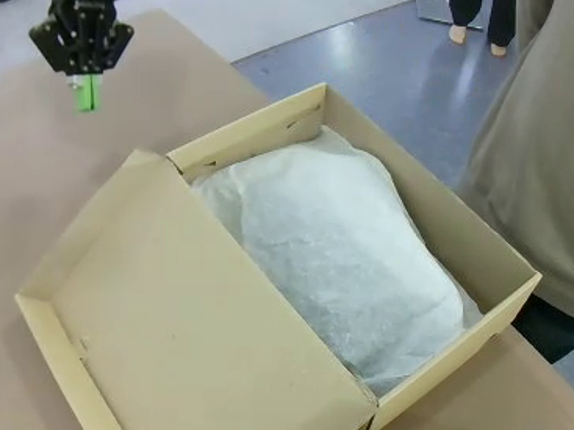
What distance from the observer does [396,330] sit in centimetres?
50.2

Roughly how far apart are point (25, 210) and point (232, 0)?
7.555 ft

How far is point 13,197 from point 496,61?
2416 mm

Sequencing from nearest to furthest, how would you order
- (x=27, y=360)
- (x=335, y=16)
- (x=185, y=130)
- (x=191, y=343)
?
(x=191, y=343), (x=27, y=360), (x=185, y=130), (x=335, y=16)

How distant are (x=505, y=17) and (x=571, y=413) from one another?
2430mm

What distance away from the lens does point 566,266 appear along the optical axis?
59.5 cm

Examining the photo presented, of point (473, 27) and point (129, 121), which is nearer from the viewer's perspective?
point (129, 121)

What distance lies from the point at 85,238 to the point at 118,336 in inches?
4.41

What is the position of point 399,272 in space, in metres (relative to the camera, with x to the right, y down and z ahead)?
(0.106, 0.054, 0.524)

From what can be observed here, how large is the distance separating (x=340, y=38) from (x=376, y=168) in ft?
7.04

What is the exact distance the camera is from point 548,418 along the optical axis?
0.52 m

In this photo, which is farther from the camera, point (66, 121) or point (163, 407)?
point (66, 121)

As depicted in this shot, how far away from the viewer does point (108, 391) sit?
0.53m

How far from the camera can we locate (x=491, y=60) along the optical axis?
8.363 ft

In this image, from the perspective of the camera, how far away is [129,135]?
764mm

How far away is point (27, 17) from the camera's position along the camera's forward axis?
8.675 ft

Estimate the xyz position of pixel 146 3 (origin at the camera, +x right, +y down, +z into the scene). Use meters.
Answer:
(-0.712, -1.085, 2.693)

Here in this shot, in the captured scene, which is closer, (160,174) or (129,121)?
(160,174)

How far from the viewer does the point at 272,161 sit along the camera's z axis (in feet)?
2.05

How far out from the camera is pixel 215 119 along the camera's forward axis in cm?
78.5

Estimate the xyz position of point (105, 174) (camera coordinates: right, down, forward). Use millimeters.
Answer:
(-237, -57, 717)

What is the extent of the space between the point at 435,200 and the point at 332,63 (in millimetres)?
1992

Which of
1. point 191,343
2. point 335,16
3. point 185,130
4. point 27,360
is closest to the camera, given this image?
point 191,343
